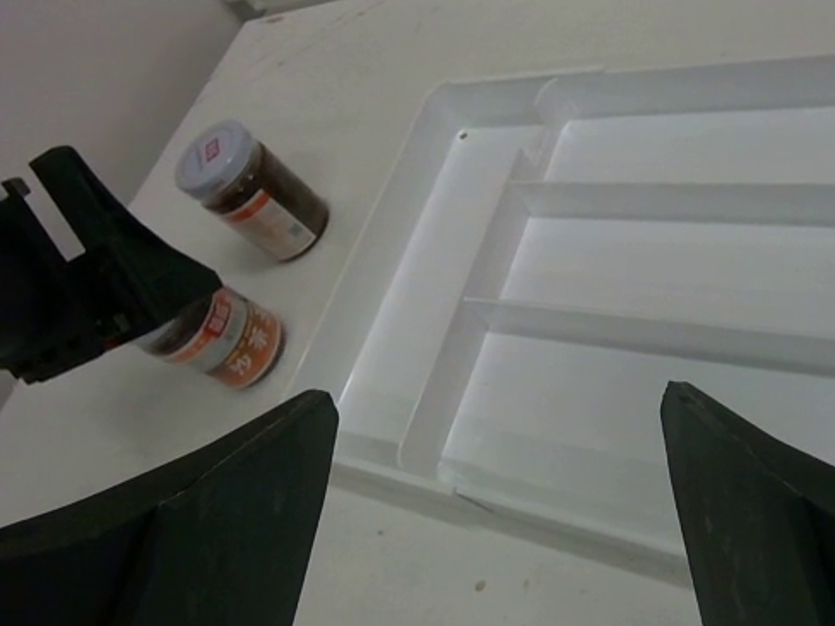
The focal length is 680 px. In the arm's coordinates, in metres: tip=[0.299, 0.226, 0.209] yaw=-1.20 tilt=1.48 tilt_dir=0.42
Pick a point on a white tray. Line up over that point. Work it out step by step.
White tray: at (757, 200)
Where the gripper would land: (697, 576)
Gap right in the image ≈ 0.064 m
Gap up in the image ≈ 0.178 m
Image right, in the arm's axes = (cos(yaw), sin(yaw)) = (cos(-1.20), sin(-1.20)) = (0.362, -0.932)
Image up, in the arm's axes = (-sin(yaw), cos(yaw)) = (0.932, 0.362)
Move = gap right · image right + gap up · image up = 0.064 · (0.362, -0.932) + 0.178 · (0.932, 0.362) = (0.189, 0.005) m
New position = tip + move = (0.299, 0.226) + (0.189, 0.005) = (0.488, 0.231) m
Distance to move = √(0.189² + 0.005²) = 0.189 m
Already lined up (within 0.02 m)? 0.189 ≥ 0.02, so no
